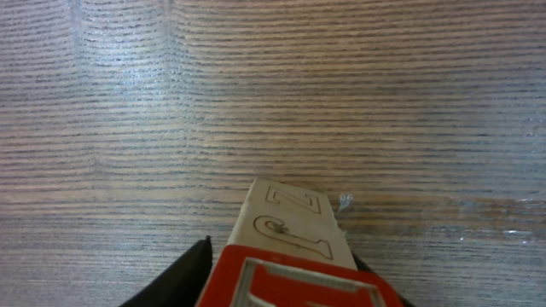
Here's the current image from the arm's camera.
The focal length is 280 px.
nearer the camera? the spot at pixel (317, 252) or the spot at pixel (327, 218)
The spot at pixel (317, 252) and the spot at pixel (327, 218) differ in depth, and the closer of them is the spot at pixel (317, 252).
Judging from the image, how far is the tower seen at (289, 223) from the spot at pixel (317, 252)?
Straight-line distance, the tower seen at (289, 223) to the spot at pixel (317, 252): 1.6 centimetres.
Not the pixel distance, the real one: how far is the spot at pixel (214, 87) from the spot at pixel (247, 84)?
Between the spot at pixel (214, 87) and the spot at pixel (247, 84), the distance is 1.3 centimetres.
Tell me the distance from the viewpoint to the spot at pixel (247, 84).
The picture puts the spot at pixel (247, 84) at a depth of 10.6 centimetres.
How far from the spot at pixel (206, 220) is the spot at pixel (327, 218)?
The direct distance between the spot at pixel (327, 218) and the spot at pixel (206, 220) works out to 5.3 centimetres.
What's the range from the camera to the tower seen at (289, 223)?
The scene depth at the tower seen at (289, 223) is 8.8 centimetres.
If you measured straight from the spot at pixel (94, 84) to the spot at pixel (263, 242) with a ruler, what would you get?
The 3D distance between the spot at pixel (94, 84) and the spot at pixel (263, 242) comes to 9.4 centimetres.
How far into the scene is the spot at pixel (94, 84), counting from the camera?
In camera coordinates, the spot at pixel (94, 84) has a depth of 11.1 centimetres.
